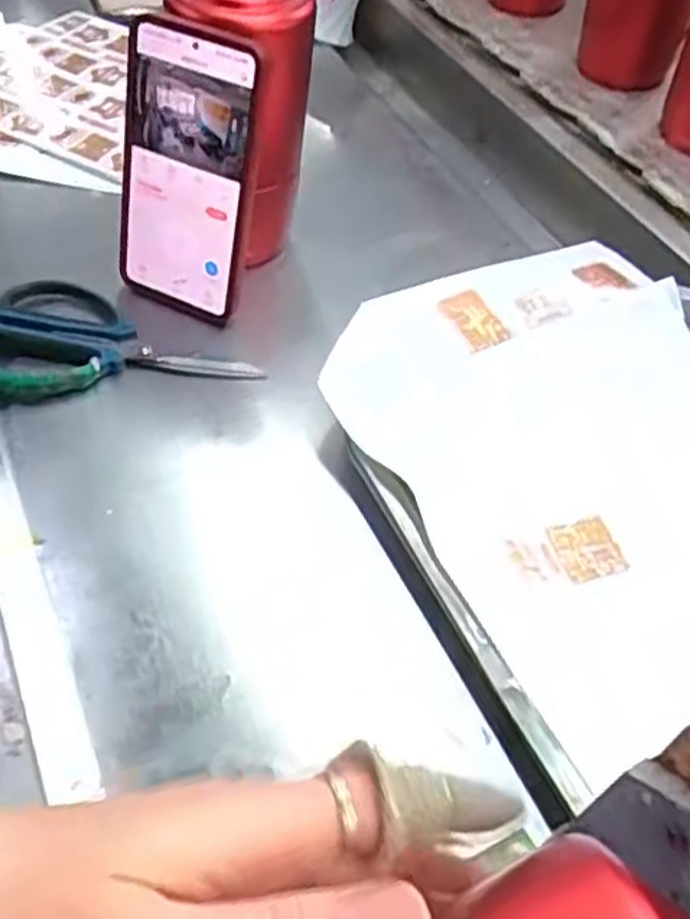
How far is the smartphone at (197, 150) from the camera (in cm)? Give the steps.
Edge pixels: (195, 24), (178, 311)
True size across the view ~ 16.5 cm
Size in the image = sqrt((195 - 178)**2 + (311 - 24)**2) = 288 px
Focal length ~ 860 px
Distance from the camera = focal length * true size / size in the image = 860 * 16.5 / 288 = 49.3 cm
